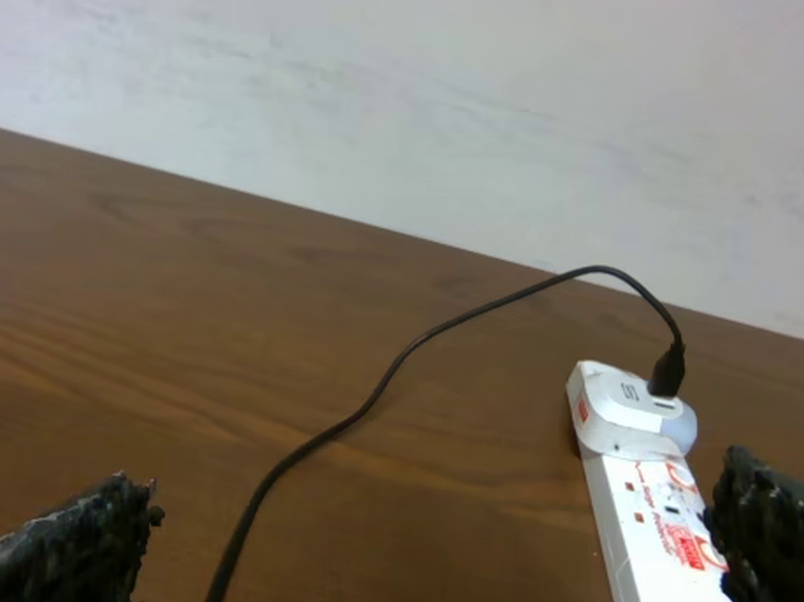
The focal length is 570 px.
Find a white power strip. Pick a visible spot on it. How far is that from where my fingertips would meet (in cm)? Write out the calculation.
Where the fingertips would meet: pixel (411, 522), depth ≈ 9.5 cm
White power strip: pixel (634, 427), depth ≈ 32.8 cm
Ahead = object depth - fingertip depth = 32.8 - 9.5 = 23.3 cm
Right of the fingertips ≈ 12.8 cm
Down from the fingertips ≈ 3.1 cm
Total distance = sqrt(ahead^2 + right^2 + down^2) = sqrt(23.3^2 + 12.8^2 + 3.1^2) = 26.8 cm
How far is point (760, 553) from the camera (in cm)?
8.3
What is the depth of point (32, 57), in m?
0.573
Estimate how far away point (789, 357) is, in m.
0.583
